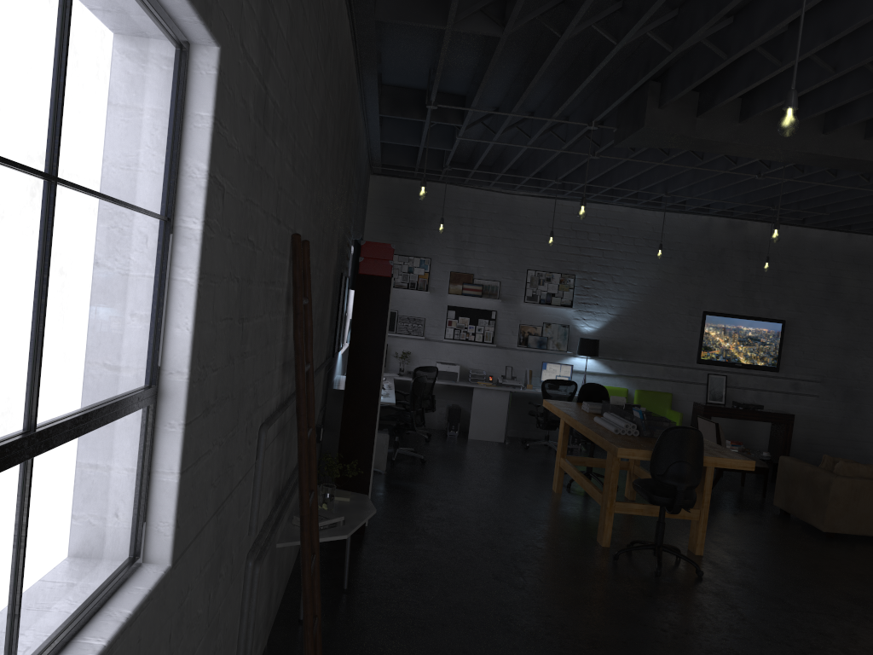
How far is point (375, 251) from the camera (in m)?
5.91
